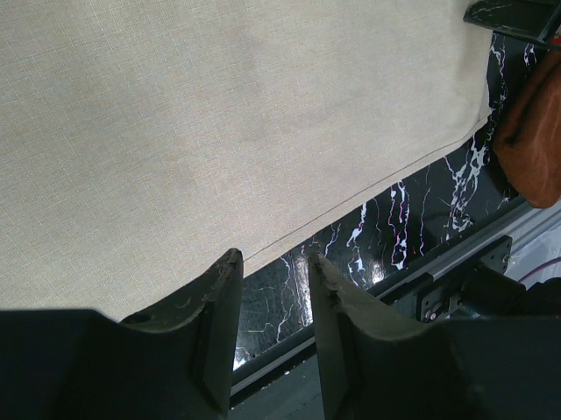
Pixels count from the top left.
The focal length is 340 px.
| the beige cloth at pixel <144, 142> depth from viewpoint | 208 millimetres. |
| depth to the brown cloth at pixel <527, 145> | 380 millimetres. |
